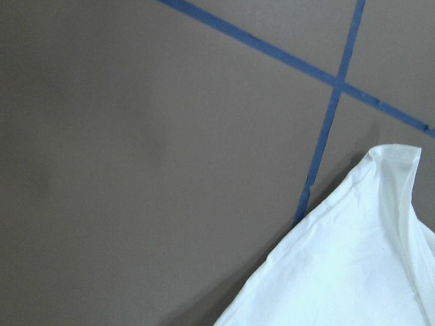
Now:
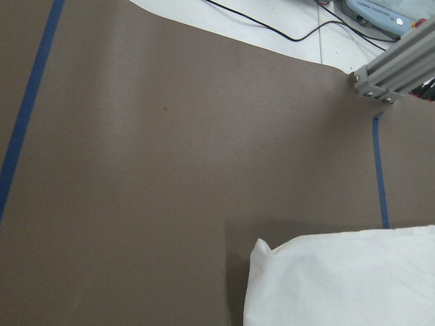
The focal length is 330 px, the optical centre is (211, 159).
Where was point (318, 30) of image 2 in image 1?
out of view
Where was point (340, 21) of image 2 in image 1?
out of view
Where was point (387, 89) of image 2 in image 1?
out of view
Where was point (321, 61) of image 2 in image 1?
out of view
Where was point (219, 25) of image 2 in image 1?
out of view
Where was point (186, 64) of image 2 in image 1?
out of view
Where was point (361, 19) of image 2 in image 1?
out of view
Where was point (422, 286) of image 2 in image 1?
out of view
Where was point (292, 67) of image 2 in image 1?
out of view
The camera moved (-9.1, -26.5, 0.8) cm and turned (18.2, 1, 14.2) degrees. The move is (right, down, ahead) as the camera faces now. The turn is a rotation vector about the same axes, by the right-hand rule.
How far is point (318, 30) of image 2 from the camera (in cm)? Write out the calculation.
Same point in image 1: out of view, so can't triangulate
Depth ≈ 61.9 cm
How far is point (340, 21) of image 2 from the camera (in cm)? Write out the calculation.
Same point in image 1: out of view, so can't triangulate
Depth ≈ 64.7 cm
